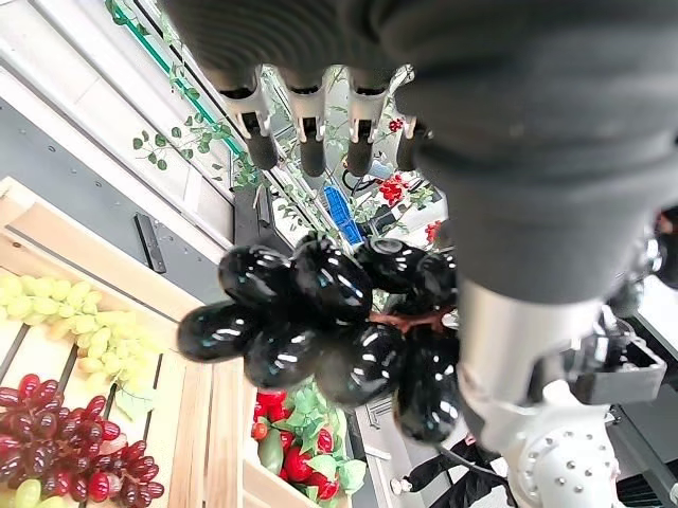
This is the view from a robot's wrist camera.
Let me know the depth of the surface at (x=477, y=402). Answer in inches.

3.7in.

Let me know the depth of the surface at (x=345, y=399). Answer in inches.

5.4in.

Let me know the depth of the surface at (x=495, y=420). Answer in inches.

3.7in.

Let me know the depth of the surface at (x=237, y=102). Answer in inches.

4.6in.

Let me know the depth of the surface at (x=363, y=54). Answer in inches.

2.7in.

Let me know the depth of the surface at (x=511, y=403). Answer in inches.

3.5in.

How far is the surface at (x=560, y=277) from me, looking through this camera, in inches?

2.4in.

